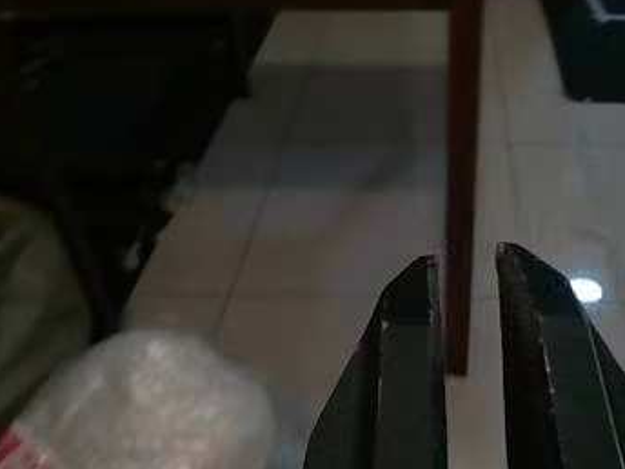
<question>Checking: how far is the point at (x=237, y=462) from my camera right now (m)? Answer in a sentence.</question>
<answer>The z-distance from the camera to the point at (x=237, y=462) is 0.893 m.</answer>
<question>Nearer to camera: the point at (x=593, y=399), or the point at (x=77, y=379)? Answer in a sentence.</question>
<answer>Comparing the point at (x=593, y=399) and the point at (x=77, y=379), the smaller distance from the camera belongs to the point at (x=593, y=399).</answer>
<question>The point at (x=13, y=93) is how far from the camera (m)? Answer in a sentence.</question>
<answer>The point at (x=13, y=93) appears at a camera distance of 1.015 m.</answer>
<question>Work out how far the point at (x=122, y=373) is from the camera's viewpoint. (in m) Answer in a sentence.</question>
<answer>The depth of the point at (x=122, y=373) is 0.893 m.</answer>
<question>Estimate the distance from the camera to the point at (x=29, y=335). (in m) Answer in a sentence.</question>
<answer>The point at (x=29, y=335) appears at a camera distance of 0.951 m.</answer>
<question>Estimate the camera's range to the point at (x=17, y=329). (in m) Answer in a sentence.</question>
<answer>The point at (x=17, y=329) sits 0.937 m from the camera.</answer>
